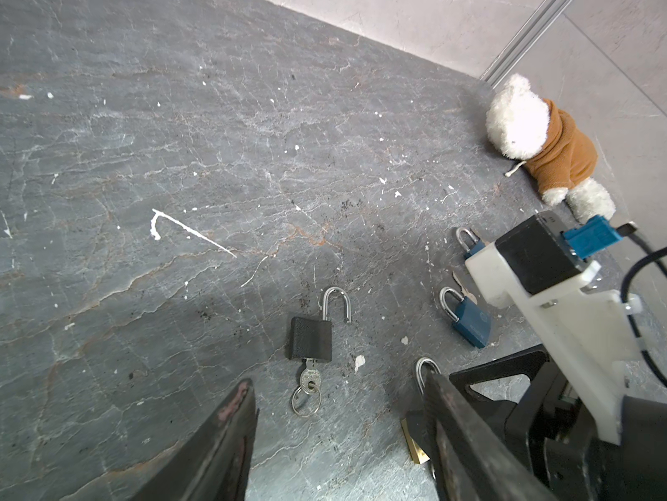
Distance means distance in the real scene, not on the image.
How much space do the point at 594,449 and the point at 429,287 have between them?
189 mm

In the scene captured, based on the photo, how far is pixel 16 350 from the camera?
15.8cm

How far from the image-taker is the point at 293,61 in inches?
15.08

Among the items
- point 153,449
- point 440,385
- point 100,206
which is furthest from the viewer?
point 100,206

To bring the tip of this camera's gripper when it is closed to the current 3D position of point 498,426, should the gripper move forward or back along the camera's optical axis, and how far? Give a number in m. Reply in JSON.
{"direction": "forward", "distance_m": 0.043}

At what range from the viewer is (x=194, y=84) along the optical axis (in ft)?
0.95

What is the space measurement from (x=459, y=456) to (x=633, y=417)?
0.11 metres

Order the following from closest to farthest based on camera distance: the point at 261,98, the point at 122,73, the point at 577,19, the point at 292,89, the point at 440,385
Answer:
the point at 440,385, the point at 122,73, the point at 261,98, the point at 292,89, the point at 577,19

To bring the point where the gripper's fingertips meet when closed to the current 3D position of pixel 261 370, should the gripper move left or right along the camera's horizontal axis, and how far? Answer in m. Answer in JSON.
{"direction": "left", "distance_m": 0.052}

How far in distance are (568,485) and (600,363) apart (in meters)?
0.05

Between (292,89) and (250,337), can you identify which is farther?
(292,89)

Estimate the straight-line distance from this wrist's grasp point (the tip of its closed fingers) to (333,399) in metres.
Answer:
0.13

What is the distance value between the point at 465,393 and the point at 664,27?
76.0 cm

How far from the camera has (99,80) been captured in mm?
249

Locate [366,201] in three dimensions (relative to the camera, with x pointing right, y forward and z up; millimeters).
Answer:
(39, 318, 53)

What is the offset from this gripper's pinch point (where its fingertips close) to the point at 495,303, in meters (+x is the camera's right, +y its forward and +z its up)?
(0.084, 0.052, 0.020)

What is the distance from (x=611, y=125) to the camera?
560mm

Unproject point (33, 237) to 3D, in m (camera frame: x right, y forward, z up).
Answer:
(-0.187, 0.182, 0.008)

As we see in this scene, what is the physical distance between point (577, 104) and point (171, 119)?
0.81 m

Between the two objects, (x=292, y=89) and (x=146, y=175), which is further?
(x=292, y=89)

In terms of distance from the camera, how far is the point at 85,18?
0.891 ft

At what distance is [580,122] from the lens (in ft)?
1.98

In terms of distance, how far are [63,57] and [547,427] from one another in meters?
0.42

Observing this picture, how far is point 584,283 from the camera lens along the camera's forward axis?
120 millimetres

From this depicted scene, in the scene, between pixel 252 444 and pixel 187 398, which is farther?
pixel 187 398

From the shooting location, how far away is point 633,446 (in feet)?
0.37

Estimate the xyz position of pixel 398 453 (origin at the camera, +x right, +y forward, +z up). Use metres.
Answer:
(0.048, 0.212, -0.139)
